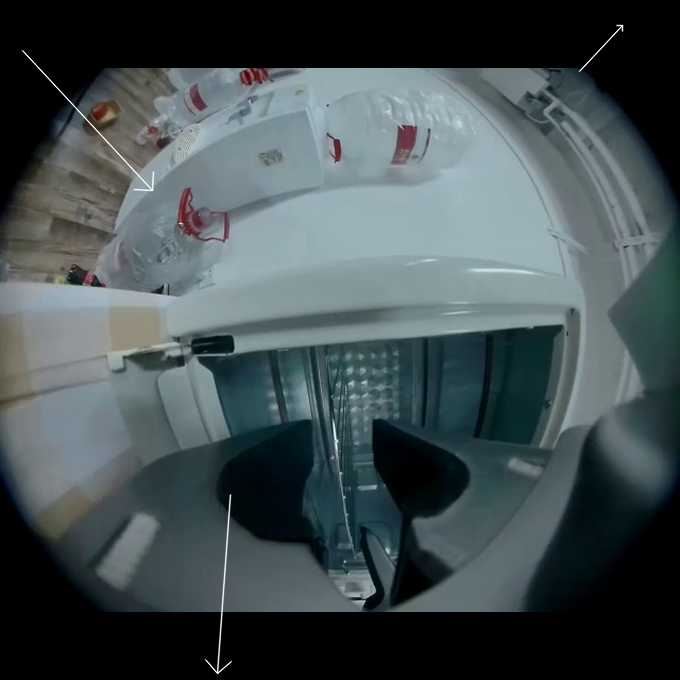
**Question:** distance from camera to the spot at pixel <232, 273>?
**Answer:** 46 cm

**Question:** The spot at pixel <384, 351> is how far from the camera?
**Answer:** 30 cm

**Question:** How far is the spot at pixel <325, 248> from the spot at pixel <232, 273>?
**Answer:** 33 cm

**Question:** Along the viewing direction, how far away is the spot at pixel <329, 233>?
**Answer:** 44 cm

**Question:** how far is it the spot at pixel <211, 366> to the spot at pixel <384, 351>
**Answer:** 27 cm

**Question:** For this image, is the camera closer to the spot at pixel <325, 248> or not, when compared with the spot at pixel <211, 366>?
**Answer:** no

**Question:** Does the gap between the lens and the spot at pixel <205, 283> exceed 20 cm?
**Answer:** yes

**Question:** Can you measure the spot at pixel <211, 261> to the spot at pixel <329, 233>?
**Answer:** 44 cm

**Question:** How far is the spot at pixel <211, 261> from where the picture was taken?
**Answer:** 45 cm

